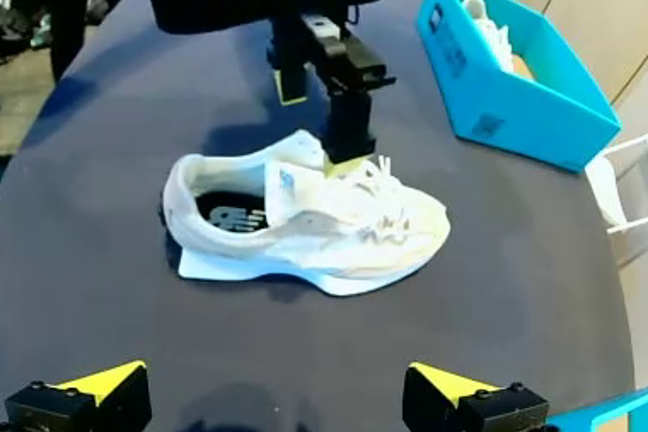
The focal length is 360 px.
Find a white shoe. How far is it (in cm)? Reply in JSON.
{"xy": [350, 210], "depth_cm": 29.1}
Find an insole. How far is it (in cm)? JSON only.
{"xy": [237, 212], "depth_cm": 34.3}
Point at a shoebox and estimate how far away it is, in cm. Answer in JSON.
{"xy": [555, 118], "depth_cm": 40.2}
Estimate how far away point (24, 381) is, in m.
0.283
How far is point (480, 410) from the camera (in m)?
0.071
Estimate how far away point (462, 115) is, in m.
0.462
